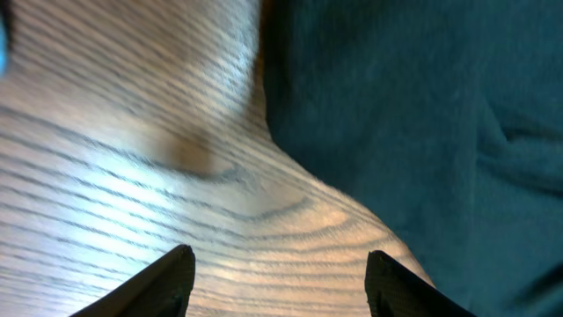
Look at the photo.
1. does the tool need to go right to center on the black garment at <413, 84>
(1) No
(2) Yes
(2)
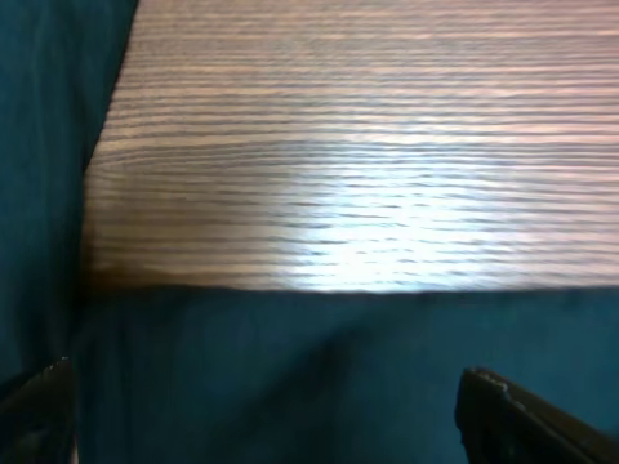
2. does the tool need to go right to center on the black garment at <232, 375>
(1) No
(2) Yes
(1)
